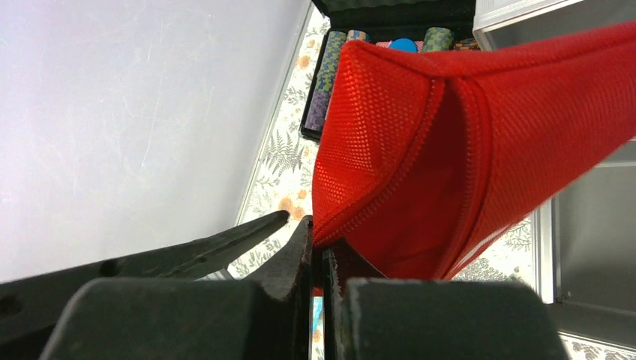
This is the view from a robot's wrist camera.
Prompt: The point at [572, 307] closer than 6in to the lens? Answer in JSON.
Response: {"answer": false}

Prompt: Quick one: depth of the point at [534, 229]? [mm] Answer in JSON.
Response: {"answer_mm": 371}

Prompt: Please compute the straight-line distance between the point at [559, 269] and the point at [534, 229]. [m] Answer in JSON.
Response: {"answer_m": 0.048}

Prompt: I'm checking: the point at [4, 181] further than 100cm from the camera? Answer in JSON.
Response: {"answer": false}

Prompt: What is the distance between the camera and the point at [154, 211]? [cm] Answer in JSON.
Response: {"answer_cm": 70.8}

